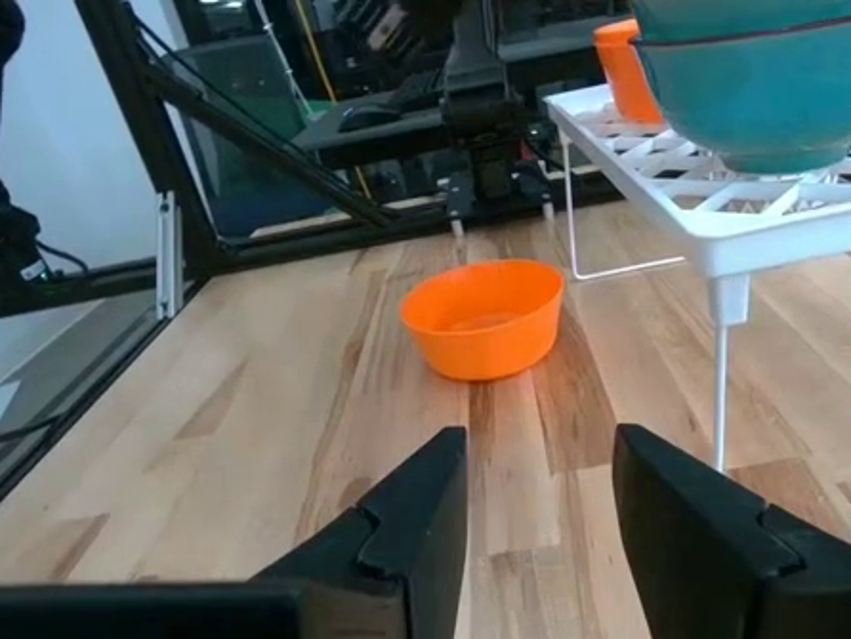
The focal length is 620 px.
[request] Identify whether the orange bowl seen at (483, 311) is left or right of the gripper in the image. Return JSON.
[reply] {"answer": "left"}
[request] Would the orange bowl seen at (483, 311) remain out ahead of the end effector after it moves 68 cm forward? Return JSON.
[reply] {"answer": false}
